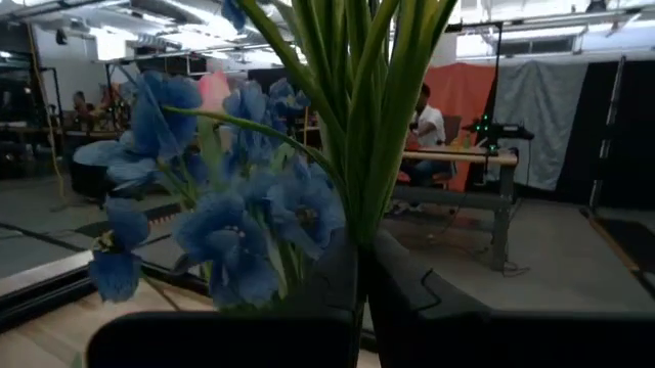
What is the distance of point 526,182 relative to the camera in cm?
409.8

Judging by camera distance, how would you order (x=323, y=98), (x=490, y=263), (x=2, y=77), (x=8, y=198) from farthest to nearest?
(x=2, y=77) > (x=8, y=198) > (x=490, y=263) > (x=323, y=98)

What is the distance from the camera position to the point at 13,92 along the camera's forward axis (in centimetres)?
433.8

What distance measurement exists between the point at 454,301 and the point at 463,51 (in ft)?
17.184

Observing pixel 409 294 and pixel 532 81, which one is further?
pixel 532 81

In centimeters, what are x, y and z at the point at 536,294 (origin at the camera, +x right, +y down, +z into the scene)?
(126.1, 67.0, 201.8)

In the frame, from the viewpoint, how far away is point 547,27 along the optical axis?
4400mm

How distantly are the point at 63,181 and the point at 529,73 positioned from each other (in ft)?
20.161

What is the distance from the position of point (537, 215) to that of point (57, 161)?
604.7cm

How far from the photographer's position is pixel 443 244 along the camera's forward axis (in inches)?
108.76

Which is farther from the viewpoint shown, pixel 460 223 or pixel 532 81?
pixel 532 81

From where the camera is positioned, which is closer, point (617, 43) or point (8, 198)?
point (8, 198)

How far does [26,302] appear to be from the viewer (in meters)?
0.476

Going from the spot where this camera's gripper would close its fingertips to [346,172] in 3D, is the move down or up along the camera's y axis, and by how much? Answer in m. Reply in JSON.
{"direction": "up", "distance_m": 0.022}

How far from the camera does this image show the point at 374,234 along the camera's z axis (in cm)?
9.8

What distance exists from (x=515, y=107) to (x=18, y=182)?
21.804ft

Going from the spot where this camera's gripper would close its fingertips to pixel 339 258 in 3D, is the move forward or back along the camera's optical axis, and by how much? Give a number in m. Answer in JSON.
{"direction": "back", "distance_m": 0.028}

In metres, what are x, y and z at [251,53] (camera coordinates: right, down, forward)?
(-1.195, -1.987, 4.994)

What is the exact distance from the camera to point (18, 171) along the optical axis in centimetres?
446.4

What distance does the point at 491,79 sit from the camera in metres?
3.944

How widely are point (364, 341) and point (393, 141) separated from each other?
1.258 feet

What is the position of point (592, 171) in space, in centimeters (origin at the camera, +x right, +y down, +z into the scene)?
(294.4, -16.0, 371.0)

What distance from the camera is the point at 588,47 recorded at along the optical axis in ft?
14.641

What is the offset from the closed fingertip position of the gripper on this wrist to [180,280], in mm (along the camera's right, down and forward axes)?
(-260, 140, 441)

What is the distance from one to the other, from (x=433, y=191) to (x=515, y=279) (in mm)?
821

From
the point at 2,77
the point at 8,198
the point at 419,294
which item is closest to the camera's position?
the point at 419,294

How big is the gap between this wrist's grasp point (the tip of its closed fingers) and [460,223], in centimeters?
329.1
